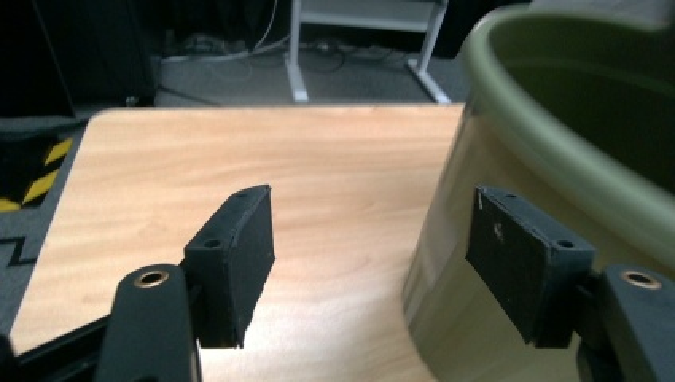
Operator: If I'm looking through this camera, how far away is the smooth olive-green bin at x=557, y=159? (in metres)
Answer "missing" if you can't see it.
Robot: Around 0.113 meters.
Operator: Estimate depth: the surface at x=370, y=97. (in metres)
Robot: Its depth is about 1.722 meters.
